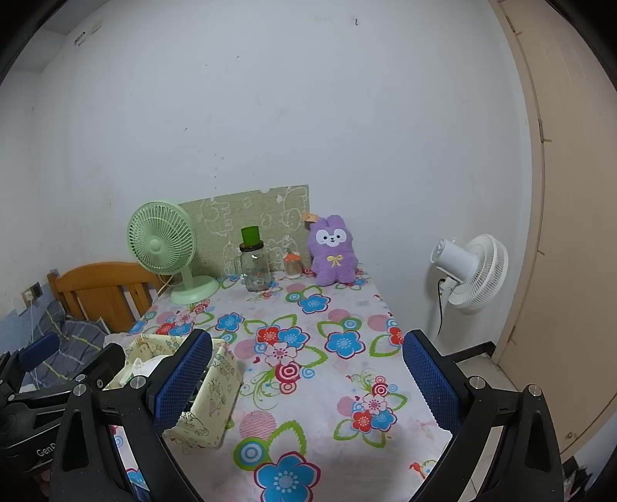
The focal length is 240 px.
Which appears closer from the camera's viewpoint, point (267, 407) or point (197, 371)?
point (197, 371)

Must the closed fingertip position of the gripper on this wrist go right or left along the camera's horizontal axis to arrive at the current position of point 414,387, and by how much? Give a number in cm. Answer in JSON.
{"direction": "right", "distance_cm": 17.7}

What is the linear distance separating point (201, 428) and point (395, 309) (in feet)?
2.790

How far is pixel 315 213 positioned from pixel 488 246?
595 millimetres

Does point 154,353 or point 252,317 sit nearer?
point 154,353

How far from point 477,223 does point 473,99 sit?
0.525 meters

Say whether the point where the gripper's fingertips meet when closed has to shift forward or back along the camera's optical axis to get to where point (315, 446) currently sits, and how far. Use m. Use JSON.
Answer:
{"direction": "forward", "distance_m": 0.127}

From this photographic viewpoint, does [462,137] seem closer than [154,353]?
No

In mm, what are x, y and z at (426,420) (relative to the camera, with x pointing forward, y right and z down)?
(262, 176, 230)

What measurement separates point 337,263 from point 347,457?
0.511 metres

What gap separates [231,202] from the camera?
737mm

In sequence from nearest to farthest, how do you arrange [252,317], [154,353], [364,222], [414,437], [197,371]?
[197,371]
[414,437]
[154,353]
[252,317]
[364,222]

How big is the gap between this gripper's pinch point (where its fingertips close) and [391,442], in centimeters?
26.3

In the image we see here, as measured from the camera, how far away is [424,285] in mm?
883

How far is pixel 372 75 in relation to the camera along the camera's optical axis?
1.903 feet

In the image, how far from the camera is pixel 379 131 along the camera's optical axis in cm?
66.4

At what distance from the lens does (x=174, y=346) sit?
0.356 m

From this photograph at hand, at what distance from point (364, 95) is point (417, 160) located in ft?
0.935

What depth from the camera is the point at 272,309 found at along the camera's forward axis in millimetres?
599

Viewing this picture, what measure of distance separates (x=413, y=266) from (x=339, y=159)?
48.2 centimetres

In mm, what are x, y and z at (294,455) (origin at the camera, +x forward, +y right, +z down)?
(244, -17, 257)

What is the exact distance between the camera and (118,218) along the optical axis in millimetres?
714

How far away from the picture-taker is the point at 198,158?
26.38 inches

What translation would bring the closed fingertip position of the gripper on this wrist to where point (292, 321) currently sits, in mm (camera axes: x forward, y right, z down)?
(415, -34, 96)

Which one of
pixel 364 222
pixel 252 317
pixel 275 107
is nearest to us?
pixel 252 317

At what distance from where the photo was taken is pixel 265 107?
621 mm

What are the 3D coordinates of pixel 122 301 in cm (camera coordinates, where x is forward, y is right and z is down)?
(82.1, -82.7, 16.7)
